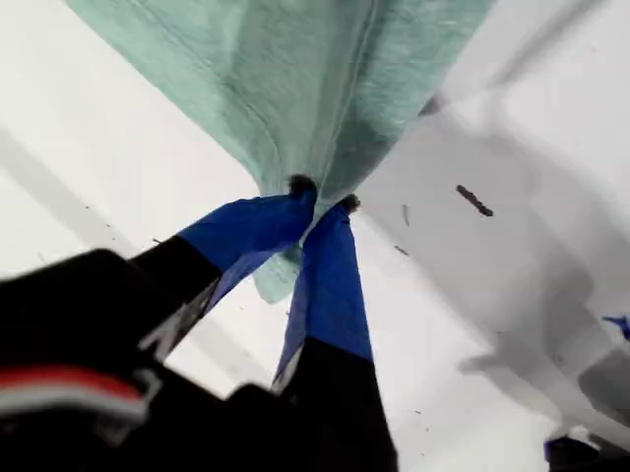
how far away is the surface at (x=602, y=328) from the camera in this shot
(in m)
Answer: About 0.184m.
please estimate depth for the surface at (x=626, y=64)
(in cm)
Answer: Maybe 13.3cm.
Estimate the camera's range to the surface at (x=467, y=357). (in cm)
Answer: I'd say 22.3cm.
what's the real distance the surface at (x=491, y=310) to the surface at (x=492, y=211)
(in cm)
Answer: It comes to 4.8cm.
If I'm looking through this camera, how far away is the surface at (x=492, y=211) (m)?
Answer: Around 0.178m.
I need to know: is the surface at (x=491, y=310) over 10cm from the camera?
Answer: yes
